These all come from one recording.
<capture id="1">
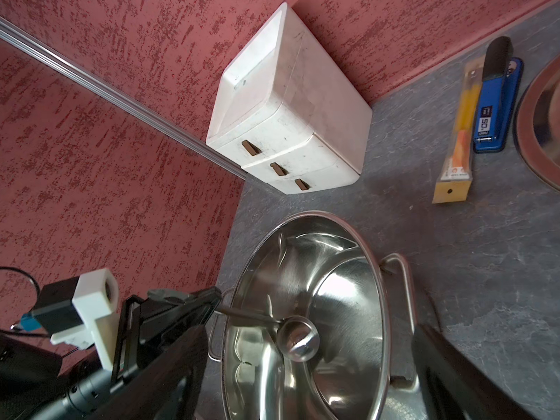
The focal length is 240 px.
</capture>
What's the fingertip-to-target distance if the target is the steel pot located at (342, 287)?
About 35.5 centimeters
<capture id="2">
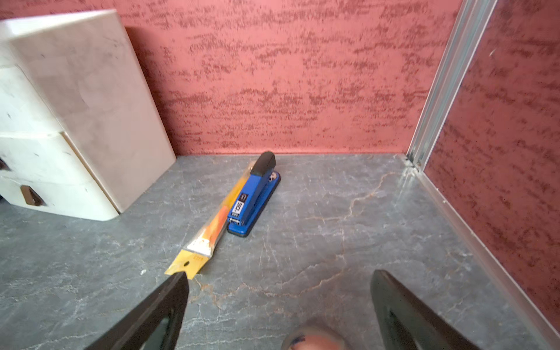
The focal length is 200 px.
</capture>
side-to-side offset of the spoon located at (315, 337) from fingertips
Right 3.6 centimeters
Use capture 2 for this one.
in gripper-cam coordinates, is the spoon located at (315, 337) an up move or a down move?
Down
